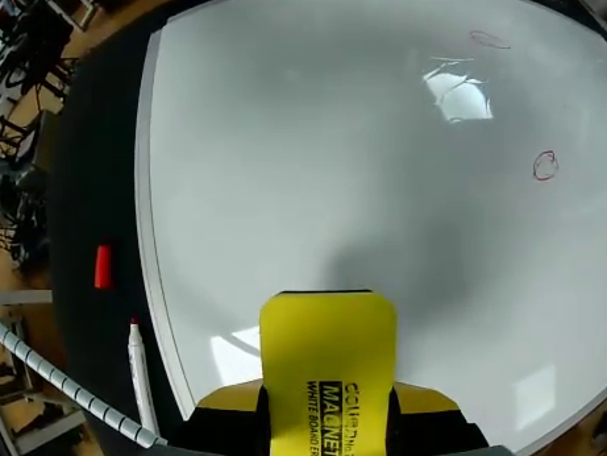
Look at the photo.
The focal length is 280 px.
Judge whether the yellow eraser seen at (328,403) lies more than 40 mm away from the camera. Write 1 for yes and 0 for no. 1
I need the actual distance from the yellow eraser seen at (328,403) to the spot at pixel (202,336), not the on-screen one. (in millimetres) 136 mm
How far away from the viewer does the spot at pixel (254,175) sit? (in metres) Depth: 0.201 m.
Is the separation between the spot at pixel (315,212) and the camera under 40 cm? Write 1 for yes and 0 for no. 1
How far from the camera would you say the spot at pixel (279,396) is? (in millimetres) Roughly 82 mm from the viewpoint.
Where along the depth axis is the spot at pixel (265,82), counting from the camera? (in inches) That's 8.5 in.
